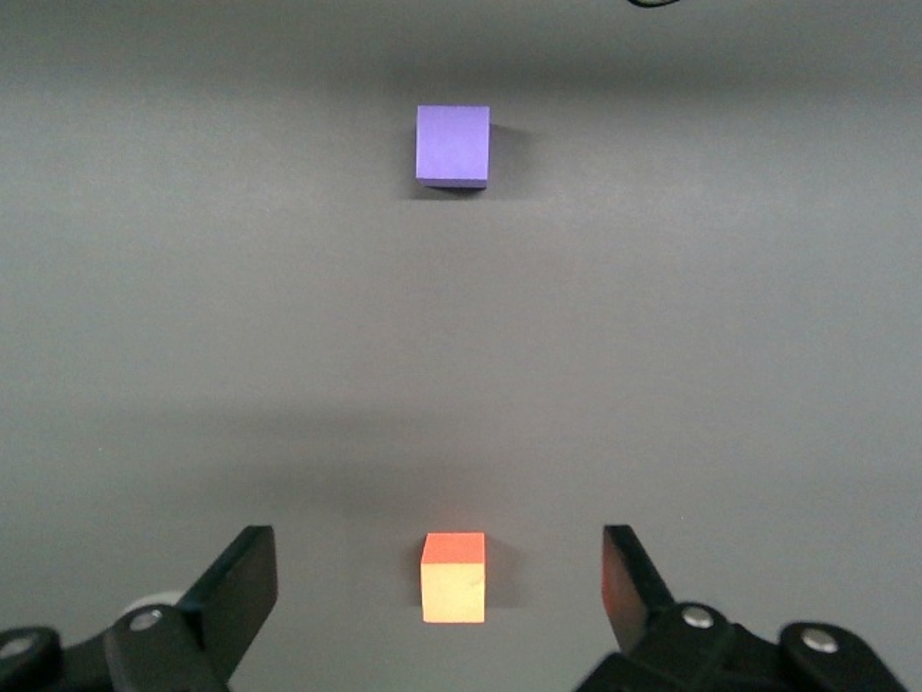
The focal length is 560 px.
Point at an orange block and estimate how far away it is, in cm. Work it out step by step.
Location: (454, 578)
Edges: (453, 532), (453, 623)
Apparent span = 623 - 532 = 91 px
True span ≈ 8.6 cm
Depth = focal length * true span / apparent span = 560 * 8.6 / 91 = 52.9 cm
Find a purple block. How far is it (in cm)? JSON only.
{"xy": [453, 146], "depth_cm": 47.3}
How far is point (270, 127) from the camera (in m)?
0.527
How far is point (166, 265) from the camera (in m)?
0.553
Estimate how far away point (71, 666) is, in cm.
10.3
